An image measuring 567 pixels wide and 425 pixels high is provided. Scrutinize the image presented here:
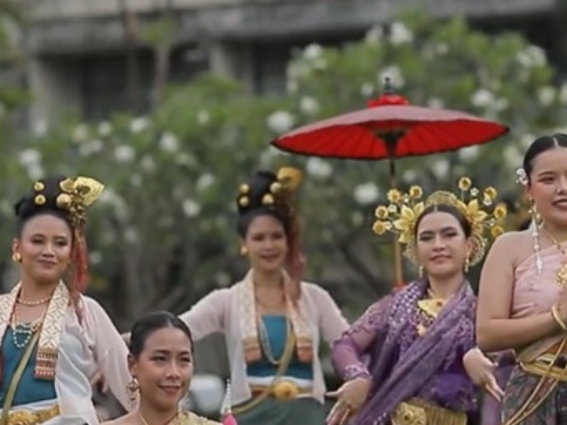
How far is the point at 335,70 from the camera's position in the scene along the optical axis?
25903mm

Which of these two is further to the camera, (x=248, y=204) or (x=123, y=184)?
(x=123, y=184)

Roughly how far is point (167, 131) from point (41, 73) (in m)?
14.2

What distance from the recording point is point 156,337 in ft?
22.7

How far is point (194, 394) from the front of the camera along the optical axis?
30.0 metres

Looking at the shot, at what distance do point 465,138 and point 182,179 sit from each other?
634 inches

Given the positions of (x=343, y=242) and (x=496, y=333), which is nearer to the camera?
(x=496, y=333)

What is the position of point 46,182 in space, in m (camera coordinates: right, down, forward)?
(-0.84, -0.11, 8.24)

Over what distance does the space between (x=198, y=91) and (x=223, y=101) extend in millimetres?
368

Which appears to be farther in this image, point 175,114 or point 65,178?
point 175,114

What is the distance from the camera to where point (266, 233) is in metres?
9.99

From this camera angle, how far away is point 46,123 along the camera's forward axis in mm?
36106

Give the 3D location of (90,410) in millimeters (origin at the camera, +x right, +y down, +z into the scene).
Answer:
(-680, 697, 8149)

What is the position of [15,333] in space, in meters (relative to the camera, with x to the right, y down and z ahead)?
(-0.94, 0.43, 8.16)

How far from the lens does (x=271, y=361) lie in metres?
10.1

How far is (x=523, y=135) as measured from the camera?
2551 cm

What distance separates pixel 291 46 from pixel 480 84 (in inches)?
504

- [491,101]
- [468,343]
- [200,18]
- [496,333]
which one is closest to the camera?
[496,333]

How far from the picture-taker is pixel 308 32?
37575 mm

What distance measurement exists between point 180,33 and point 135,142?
12498mm

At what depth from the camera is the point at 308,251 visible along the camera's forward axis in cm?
2690

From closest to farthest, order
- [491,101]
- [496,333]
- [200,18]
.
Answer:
[496,333] < [491,101] < [200,18]

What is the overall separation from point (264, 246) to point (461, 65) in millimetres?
16461
